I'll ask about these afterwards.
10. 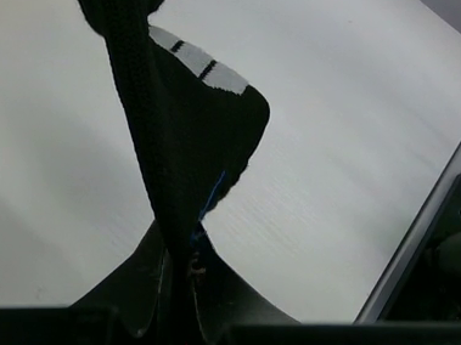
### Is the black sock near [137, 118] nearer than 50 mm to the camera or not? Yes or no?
no

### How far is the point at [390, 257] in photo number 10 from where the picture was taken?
381 mm

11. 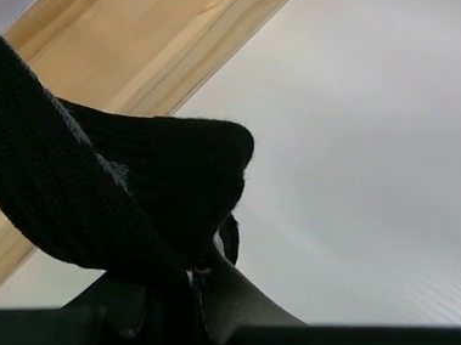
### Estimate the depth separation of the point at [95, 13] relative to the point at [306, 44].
127 mm

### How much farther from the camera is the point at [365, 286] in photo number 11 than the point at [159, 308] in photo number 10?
239 mm

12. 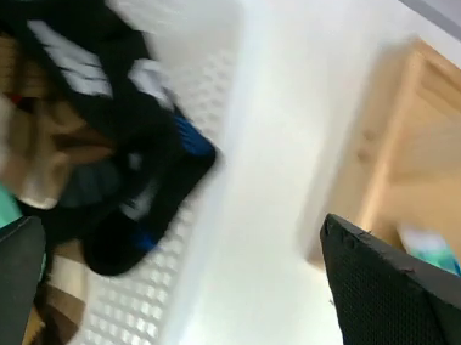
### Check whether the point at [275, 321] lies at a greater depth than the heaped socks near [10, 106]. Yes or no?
yes

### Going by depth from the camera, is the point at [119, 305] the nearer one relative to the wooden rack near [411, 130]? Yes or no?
yes

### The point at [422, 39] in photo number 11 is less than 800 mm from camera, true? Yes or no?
yes

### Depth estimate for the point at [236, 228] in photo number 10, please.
343 mm

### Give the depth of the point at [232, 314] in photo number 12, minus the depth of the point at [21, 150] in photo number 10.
101 mm

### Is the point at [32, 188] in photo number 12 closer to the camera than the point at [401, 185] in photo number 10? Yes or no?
yes

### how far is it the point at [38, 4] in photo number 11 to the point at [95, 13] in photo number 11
67 mm

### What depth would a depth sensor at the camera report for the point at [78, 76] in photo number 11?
513 mm

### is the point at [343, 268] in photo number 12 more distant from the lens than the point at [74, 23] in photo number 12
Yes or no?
no

